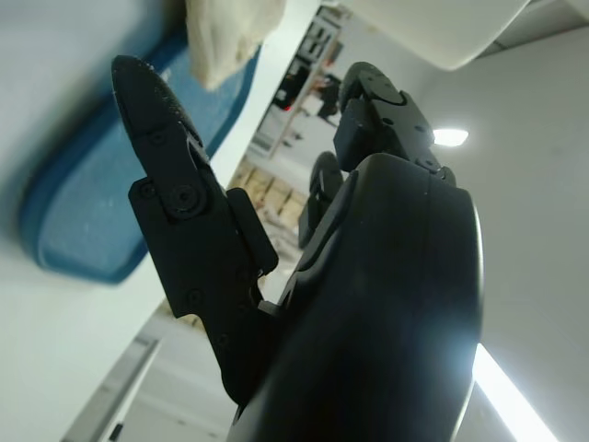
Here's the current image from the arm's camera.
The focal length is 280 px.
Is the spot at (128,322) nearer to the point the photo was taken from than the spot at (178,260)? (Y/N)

N

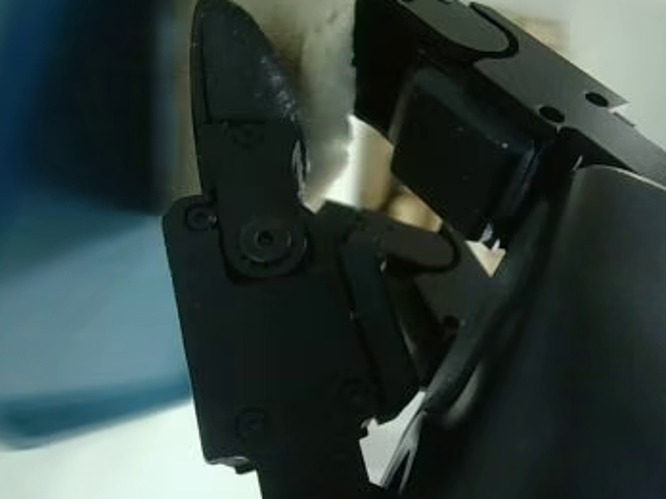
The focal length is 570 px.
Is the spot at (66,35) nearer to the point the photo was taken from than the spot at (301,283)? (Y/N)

N

